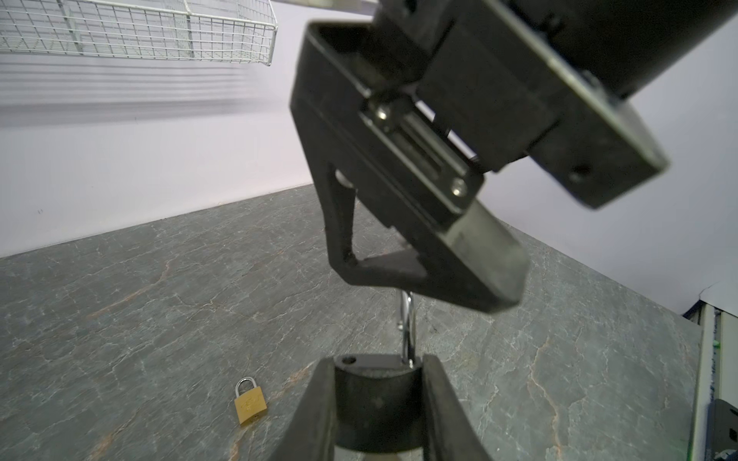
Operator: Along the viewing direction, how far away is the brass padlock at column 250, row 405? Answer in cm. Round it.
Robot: 25 cm
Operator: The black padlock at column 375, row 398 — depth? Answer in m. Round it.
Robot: 0.07 m
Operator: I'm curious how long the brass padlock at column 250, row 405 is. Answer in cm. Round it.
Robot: 4 cm
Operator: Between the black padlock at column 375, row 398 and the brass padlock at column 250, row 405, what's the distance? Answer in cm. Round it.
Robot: 24 cm
